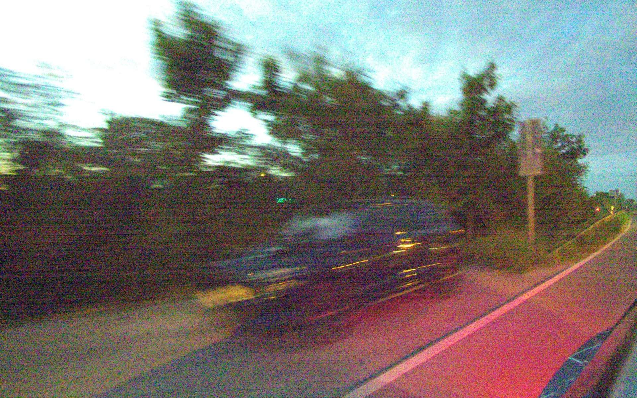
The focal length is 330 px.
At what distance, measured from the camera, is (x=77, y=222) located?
6.32 metres

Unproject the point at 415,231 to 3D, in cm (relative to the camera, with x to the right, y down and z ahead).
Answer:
(148, 51, 482)

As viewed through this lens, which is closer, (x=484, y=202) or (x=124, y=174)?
(x=124, y=174)

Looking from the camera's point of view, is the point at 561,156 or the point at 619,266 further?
the point at 561,156

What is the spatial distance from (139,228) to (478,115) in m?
12.7

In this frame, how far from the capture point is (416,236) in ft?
15.1

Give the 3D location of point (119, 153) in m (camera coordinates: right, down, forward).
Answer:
(-3.75, -0.78, 6.34)

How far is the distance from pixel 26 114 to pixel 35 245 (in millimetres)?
2891

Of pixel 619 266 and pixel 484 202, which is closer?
pixel 619 266

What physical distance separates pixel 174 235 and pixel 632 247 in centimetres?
1407

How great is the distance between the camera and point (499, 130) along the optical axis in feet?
41.6

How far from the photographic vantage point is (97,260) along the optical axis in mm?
7853

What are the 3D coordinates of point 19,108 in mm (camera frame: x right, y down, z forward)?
(-5784, -1639, 6463)

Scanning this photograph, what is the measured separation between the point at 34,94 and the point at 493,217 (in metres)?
15.6

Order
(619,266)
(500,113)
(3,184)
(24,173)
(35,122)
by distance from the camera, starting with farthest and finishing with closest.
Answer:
1. (500,113)
2. (619,266)
3. (3,184)
4. (24,173)
5. (35,122)

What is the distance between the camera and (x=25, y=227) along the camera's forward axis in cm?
624

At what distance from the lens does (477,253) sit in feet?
28.1

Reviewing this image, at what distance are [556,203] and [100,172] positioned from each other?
2014 centimetres

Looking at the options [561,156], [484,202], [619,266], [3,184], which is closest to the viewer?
[3,184]

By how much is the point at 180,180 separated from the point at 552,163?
19011 millimetres

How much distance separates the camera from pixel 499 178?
16180mm

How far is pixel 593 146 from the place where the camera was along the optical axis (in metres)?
20.4

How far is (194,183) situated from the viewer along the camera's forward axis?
23.9ft
